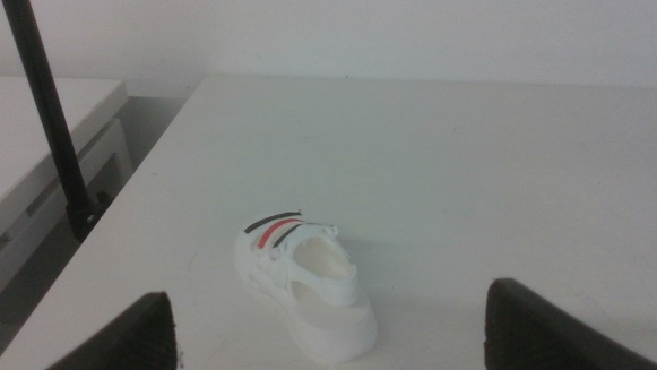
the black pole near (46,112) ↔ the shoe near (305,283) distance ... 30.6 cm
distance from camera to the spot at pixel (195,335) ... 30.6 cm
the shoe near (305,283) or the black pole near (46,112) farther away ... the black pole
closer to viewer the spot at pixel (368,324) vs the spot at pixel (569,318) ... the spot at pixel (569,318)
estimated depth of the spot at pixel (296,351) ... 29.7 cm
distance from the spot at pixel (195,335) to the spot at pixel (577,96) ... 53.6 cm
